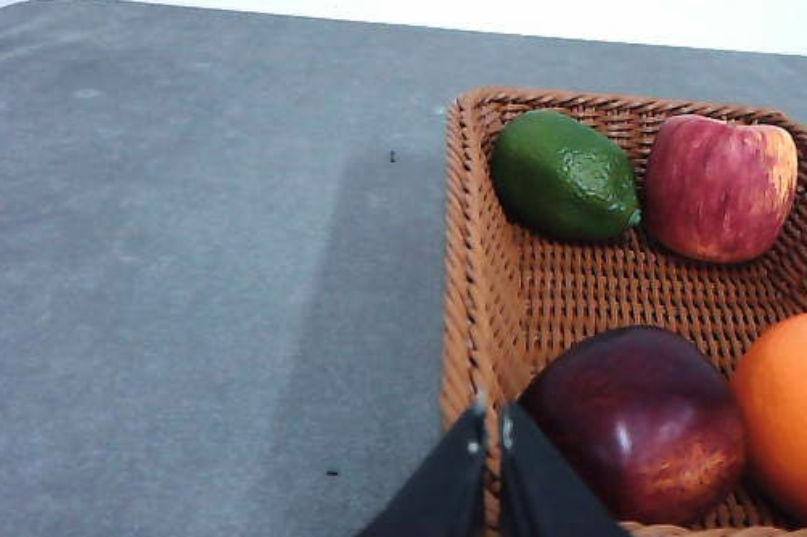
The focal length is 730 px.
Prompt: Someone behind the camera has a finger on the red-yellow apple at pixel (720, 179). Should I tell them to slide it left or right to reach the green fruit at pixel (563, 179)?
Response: Left

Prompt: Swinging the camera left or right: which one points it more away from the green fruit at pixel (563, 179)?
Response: Left

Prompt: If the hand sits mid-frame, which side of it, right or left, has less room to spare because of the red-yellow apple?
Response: Right

